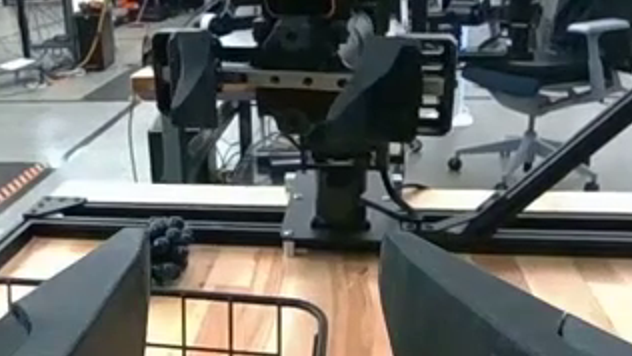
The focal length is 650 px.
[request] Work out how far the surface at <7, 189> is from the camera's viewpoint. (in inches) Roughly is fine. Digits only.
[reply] 123
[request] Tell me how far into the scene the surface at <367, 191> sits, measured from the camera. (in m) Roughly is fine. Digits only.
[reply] 0.73
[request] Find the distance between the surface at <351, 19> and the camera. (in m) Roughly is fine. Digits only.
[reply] 0.40
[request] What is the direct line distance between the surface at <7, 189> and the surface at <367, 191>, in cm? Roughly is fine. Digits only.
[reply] 290
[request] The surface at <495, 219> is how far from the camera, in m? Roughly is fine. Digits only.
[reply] 0.71
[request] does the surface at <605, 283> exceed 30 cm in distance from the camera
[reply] Yes.
